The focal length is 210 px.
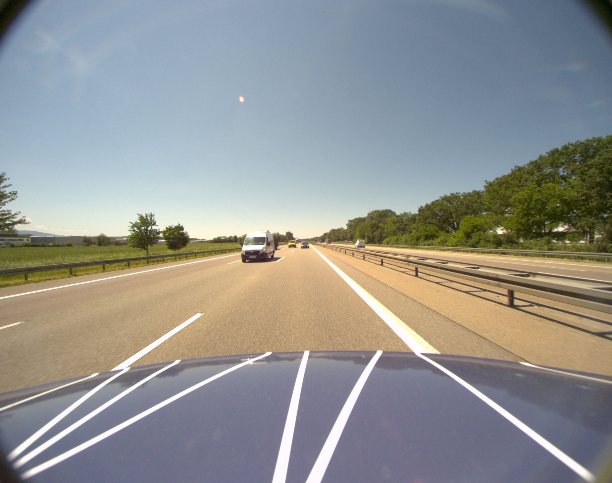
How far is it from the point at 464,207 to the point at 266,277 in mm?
60130

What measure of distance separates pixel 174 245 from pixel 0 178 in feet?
66.3

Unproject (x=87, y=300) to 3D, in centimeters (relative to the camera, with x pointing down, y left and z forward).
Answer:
(183, 704, 690)

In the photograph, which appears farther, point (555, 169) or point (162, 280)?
point (555, 169)

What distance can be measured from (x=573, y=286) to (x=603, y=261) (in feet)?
58.5

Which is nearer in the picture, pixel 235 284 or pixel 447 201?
pixel 235 284

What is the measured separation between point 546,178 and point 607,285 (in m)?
36.7

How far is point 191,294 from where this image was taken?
721cm

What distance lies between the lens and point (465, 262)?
1649 cm

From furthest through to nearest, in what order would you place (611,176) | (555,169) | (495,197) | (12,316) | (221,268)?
(495,197), (555,169), (611,176), (221,268), (12,316)

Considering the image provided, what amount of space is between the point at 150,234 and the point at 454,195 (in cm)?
6629

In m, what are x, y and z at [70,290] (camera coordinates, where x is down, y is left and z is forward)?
(1.88, 9.58, 8.69)

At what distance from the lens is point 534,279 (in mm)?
8918

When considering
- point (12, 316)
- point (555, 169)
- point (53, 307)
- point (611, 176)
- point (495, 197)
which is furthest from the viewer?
point (495, 197)

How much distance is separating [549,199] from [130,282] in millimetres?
42505

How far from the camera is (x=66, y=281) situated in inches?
445

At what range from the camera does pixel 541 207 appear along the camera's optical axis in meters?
26.9

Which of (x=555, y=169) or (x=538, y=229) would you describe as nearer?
(x=538, y=229)

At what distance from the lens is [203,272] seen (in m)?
13.1

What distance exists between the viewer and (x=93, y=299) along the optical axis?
23.4 feet

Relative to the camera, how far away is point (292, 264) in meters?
15.1

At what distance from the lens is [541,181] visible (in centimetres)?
3774

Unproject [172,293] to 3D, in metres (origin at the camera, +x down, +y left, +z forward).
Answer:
(1.74, 4.73, 7.57)
